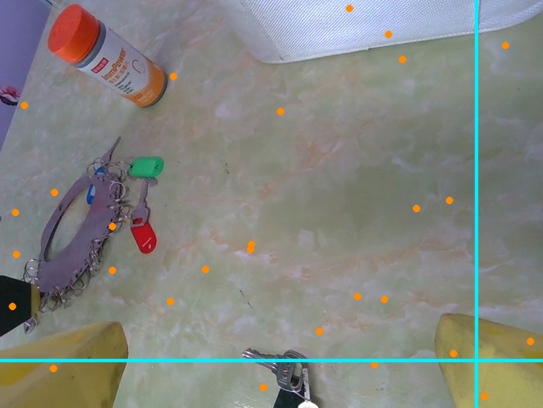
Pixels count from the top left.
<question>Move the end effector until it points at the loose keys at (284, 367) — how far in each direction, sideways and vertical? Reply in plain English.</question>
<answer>0.01 meters right and 0.13 meters down in the gripper's own frame.</answer>
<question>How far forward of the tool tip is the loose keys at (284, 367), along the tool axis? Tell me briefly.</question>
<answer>I'd say 0.10 meters.</answer>
